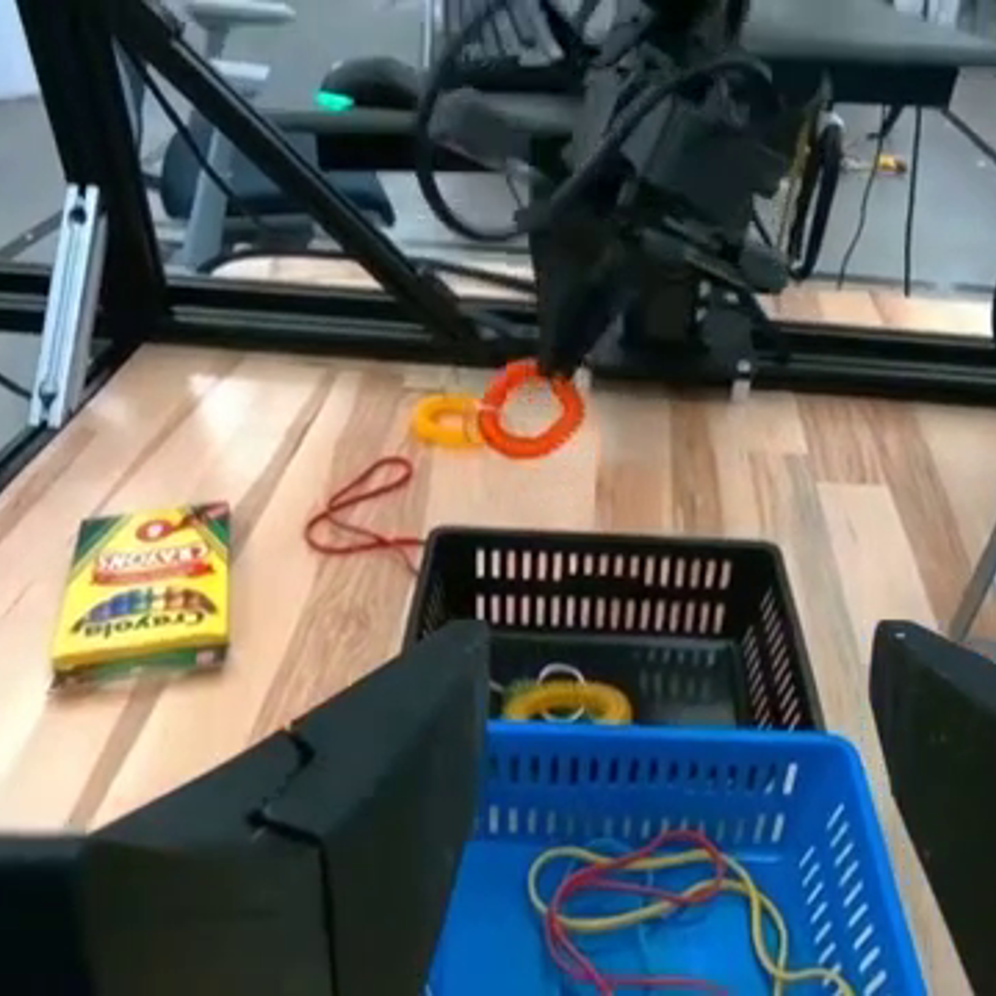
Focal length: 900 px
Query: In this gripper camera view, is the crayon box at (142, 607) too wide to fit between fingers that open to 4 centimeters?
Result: Yes
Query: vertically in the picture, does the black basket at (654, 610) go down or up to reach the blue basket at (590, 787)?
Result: Down
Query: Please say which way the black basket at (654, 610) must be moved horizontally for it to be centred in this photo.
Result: Left
